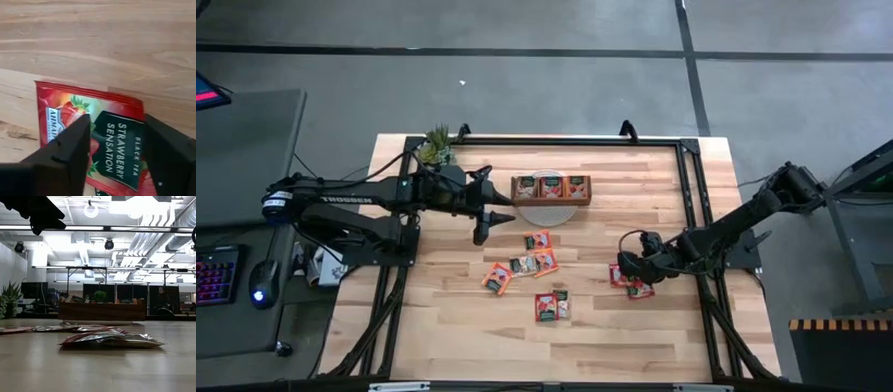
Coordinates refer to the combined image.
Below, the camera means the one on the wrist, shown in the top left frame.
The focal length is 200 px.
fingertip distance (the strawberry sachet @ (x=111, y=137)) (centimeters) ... 1.0
